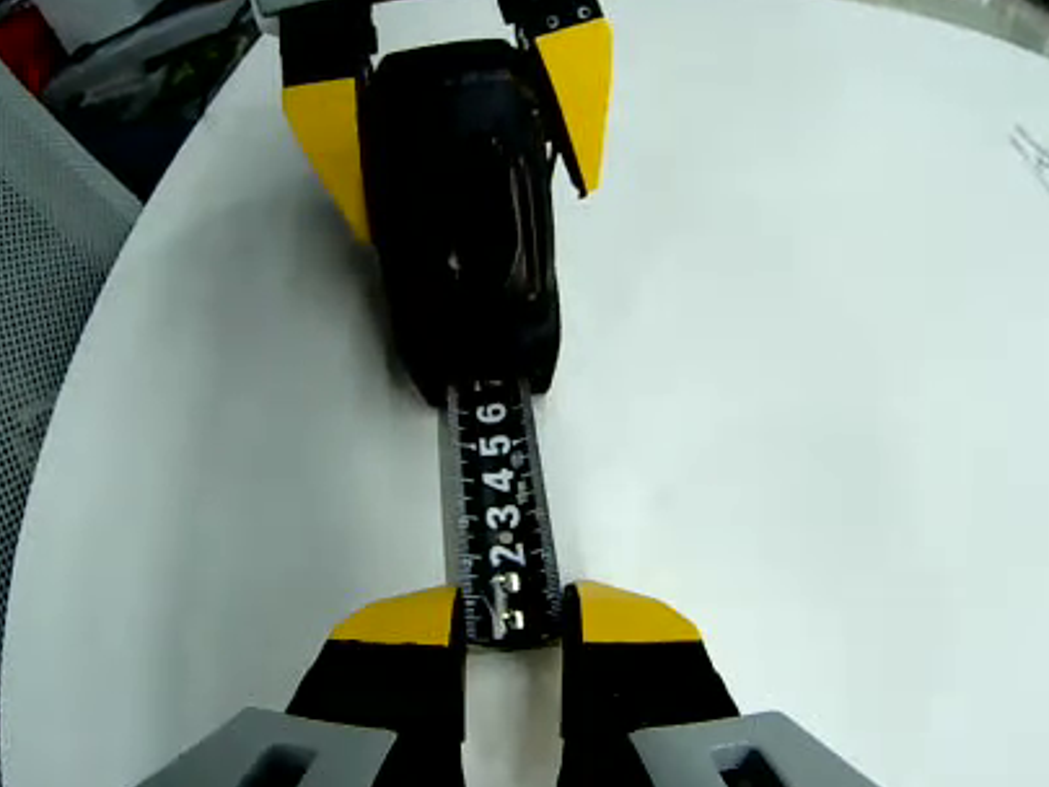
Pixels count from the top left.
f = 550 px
open gripper how much for the tape measure?
Answer: ~0.022 meters
please estimate depth for the tape measure
Answer: ~0.137 meters
